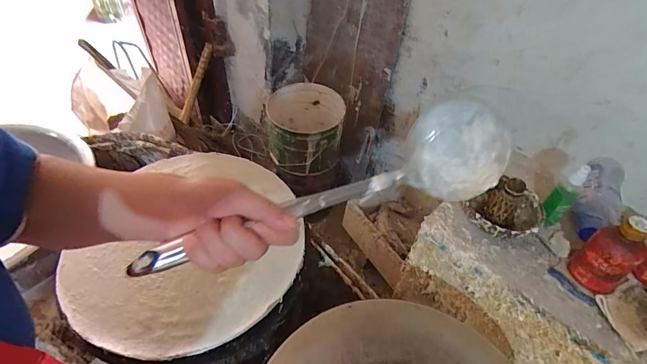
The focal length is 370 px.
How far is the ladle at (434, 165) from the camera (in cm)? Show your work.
Edges: (132, 276), (483, 102)
True size ≈ 34.5 cm
Apparent size = √((483 − 132)² + (276 − 102)²) = 392 px
Depth = focal length × true size / apparent size = 370 × 34.5 / 392 = 32.6 cm
